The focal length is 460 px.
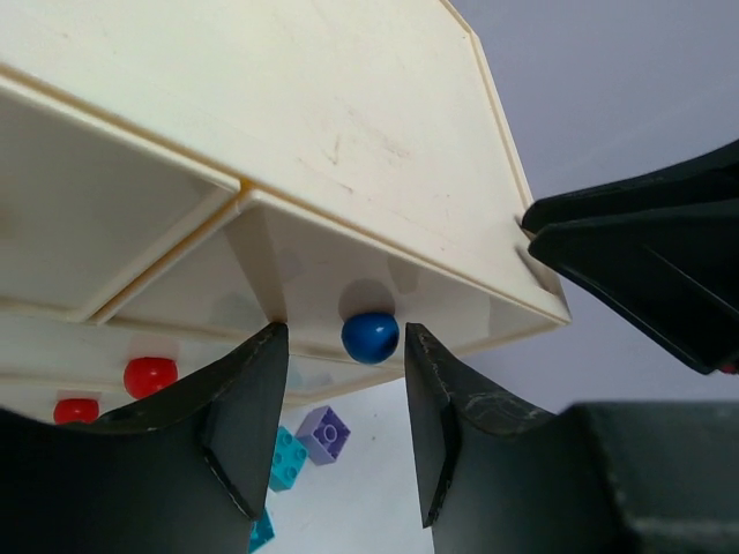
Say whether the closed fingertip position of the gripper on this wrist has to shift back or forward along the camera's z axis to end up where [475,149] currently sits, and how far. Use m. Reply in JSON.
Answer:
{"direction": "forward", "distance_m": 0.027}

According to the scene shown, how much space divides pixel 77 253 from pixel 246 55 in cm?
5.2

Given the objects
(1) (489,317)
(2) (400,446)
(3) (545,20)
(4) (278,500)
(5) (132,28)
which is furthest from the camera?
(3) (545,20)

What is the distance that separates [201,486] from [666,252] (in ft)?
0.54

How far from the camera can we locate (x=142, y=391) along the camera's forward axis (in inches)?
6.01

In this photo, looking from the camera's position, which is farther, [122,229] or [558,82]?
[558,82]

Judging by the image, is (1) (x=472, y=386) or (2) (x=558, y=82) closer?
(1) (x=472, y=386)

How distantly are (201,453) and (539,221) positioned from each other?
15.6cm

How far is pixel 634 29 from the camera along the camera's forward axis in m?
0.45

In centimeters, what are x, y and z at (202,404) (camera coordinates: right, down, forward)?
(-2.8, 2.2, 8.0)

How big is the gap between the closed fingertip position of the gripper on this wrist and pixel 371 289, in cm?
3.0

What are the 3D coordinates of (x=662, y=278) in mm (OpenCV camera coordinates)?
(110, -1, 163)

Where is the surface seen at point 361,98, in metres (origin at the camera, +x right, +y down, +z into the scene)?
(0.000, -0.050, 0.123)

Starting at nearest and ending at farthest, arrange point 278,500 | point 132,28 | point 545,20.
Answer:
point 132,28, point 278,500, point 545,20

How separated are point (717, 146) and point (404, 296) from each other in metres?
0.47

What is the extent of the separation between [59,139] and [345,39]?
9.0 cm

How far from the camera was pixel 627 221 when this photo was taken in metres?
0.16

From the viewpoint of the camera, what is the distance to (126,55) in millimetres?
71

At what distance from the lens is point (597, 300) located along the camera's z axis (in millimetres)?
522

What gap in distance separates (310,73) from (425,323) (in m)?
0.09

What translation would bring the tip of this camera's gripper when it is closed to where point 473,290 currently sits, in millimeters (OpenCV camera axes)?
(39, -14, -15)

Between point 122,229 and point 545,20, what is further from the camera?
point 545,20

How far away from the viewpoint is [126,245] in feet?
0.29

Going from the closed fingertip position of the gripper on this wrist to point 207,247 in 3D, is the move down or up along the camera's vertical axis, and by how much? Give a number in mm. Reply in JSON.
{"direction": "up", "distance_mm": 24}

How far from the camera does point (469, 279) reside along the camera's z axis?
0.426 feet

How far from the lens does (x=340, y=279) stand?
0.12 meters

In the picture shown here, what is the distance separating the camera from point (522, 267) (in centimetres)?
16.6
